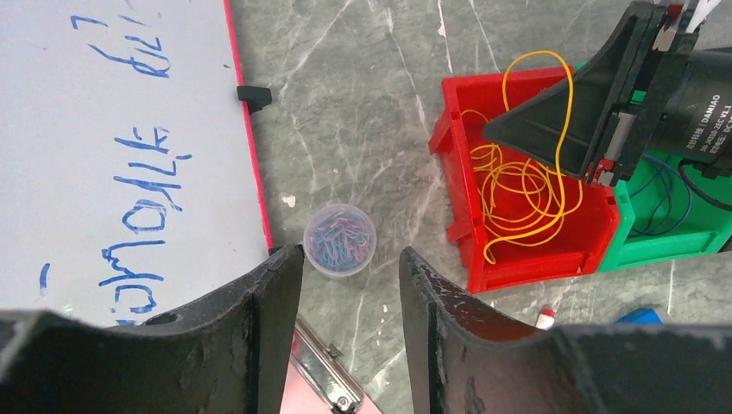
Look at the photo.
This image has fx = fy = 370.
Q1. Judge whether the point at (x=414, y=238) lies more than 180 mm away from the camera. (yes/no)
A1. Yes.

Q2. How much distance separates the camera from the point at (x=78, y=37) (millimetres)? Just the number.
A2. 238

Q3. closer to camera: the point at (x=182, y=58) or the point at (x=192, y=310)?
A3. point at (x=192, y=310)

Q4. What's the range from the camera to the point at (x=644, y=103) (millimetres)? Just the number.
A4. 194

Q5. Does the camera see the point at (x=678, y=58) from a shorter distance than the point at (x=249, y=137)? (yes/no)
A5. Yes.

Q6. Can you estimate how far the point at (x=182, y=58) is from the point at (x=249, y=137) (millimetres)? Just the number.
A6. 81

